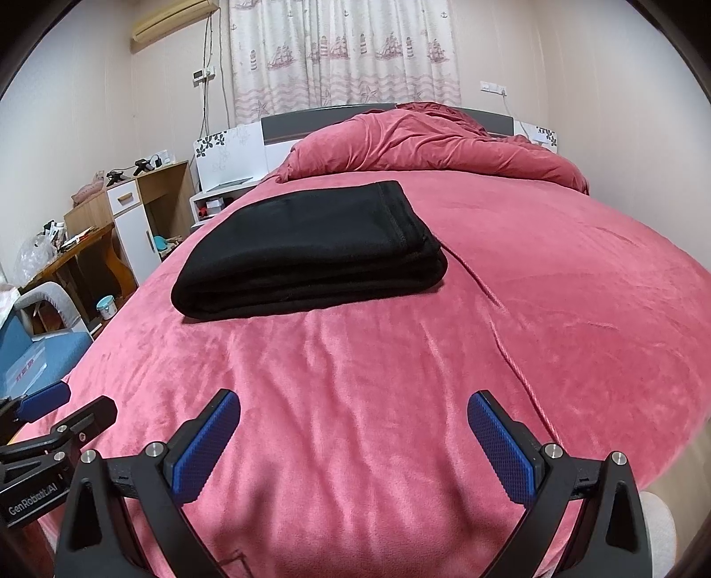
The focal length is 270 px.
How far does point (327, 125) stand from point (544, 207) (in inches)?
57.68

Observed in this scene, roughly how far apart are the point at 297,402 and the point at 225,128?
209.6 centimetres

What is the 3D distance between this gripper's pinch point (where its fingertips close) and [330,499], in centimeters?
7.9

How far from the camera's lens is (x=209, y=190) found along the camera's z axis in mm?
1547

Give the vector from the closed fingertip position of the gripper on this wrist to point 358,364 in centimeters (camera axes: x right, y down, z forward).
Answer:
(0.2, 0.9, 9.4)

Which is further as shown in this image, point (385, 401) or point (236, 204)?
point (236, 204)

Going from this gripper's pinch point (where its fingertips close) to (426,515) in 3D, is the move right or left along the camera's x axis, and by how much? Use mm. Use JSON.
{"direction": "right", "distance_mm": 40}

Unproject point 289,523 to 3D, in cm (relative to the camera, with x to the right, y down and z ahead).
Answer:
(-3.8, 12.5, 12.2)

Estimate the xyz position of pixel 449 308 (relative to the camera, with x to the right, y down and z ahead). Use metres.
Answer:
(0.097, 0.000, 0.270)

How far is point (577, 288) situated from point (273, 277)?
0.369m

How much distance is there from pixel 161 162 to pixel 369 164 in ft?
5.701

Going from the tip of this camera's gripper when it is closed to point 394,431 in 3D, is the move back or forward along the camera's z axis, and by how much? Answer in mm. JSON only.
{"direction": "forward", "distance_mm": 42}

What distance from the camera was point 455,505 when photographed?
0.123 m

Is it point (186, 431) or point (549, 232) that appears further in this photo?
point (549, 232)

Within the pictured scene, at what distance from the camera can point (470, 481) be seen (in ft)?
0.436

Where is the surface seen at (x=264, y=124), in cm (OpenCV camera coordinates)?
(-60.0, -122.4, 145.5)

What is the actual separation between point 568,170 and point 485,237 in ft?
4.013

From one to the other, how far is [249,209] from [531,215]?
1.889 feet

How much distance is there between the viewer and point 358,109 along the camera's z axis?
56.94 inches

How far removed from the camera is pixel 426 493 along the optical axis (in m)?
0.132

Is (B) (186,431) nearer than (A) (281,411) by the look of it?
Yes

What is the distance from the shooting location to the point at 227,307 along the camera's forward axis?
27.8cm

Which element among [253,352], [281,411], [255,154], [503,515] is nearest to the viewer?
[503,515]

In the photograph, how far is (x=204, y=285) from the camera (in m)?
0.256

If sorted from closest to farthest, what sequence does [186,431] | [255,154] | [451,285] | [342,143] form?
1. [186,431]
2. [451,285]
3. [342,143]
4. [255,154]

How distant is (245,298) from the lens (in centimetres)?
27.4

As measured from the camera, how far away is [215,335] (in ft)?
0.861
